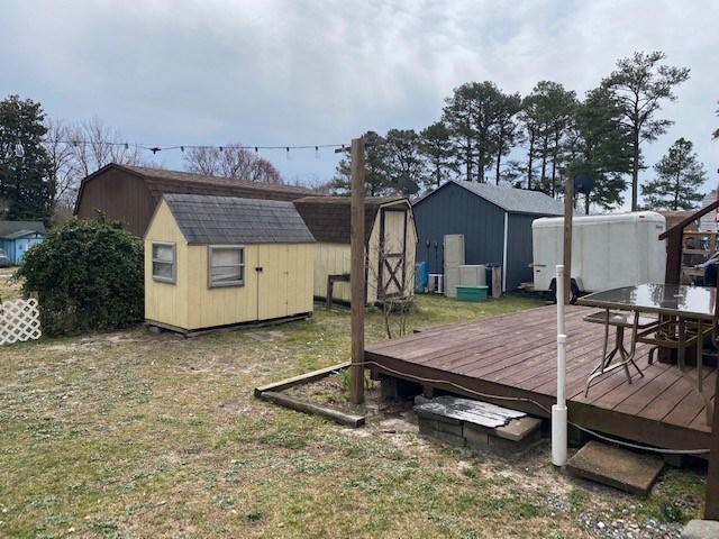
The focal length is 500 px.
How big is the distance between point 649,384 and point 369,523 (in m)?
2.65

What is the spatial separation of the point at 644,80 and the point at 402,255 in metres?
17.1

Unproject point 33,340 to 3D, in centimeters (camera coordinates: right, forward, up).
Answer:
(-515, 796, -113)

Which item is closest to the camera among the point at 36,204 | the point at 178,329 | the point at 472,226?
the point at 178,329

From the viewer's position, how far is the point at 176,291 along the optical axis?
26.4 feet

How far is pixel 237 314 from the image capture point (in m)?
8.58

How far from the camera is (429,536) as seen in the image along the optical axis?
2.66 m

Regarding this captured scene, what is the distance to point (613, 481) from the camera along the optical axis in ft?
10.2

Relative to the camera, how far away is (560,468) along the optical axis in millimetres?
3449

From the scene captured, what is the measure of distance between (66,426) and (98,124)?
36.3m

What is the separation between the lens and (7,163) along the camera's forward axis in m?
32.9

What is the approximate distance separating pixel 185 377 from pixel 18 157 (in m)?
35.2

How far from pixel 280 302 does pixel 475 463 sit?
6.13 metres

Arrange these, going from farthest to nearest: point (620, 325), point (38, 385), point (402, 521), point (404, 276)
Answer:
point (404, 276) > point (38, 385) > point (620, 325) > point (402, 521)

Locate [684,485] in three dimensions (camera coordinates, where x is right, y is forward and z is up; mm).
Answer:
(2066, 3203, -1374)

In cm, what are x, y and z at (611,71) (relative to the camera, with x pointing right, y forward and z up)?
(1135, 2270, 893)

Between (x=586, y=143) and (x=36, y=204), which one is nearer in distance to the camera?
(x=586, y=143)

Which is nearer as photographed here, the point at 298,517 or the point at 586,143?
the point at 298,517

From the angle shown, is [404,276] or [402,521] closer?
[402,521]

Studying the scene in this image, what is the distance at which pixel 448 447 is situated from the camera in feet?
12.8

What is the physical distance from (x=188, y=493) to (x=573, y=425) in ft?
8.87

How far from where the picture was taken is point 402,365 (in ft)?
15.6

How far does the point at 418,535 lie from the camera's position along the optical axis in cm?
268
